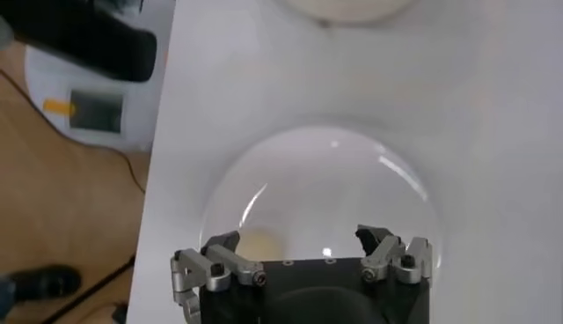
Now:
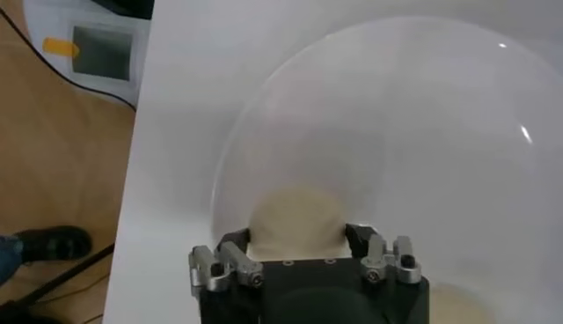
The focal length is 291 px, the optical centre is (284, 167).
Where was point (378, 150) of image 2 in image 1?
[302, 202]
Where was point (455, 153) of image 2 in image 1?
[350, 202]
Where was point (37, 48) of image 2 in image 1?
[38, 109]
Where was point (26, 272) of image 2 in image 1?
[18, 313]
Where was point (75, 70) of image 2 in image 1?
[71, 126]
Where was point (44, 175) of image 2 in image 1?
[36, 218]
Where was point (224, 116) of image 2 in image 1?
[204, 186]
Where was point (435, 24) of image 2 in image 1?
[330, 126]
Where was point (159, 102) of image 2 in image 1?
[161, 178]
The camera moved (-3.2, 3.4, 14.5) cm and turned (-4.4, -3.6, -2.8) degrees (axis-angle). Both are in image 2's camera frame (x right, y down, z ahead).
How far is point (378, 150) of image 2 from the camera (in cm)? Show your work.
Same point in image 1: (302, 202)
Lens distortion: small
With the camera's turn undone = (302, 202) rotated by (4.4, 3.6, 2.8) degrees = (319, 181)
Parallax in x = 319 − 378 = -59 px
Pixels from centre = 319 − 284 = 35 px
Depth = (focal length × move right − pixels from centre × move ahead) ÷ parallax = (291 × (-3.2) − 35 × 14.5) ÷ (-59) = (-931.2 − 507.5) ÷ (-59) = -1438.7 ÷ (-59) = 24.4 cm
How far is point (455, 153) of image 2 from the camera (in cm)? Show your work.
Same point in image 1: (350, 202)
Lens distortion: small
With the camera's turn undone = (350, 202) rotated by (4.4, 3.6, 2.8) degrees = (368, 184)
Parallax in x = 368 − 455 = -87 px
Pixels from centre = 368 − 284 = 84 px
Depth = (focal length × move right − pixels from centre × move ahead) ÷ parallax = (291 × (-3.2) − 84 × 14.5) ÷ (-87) = (-931.2 − 1218) ÷ (-87) = -2149.2 ÷ (-87) = 24.7 cm
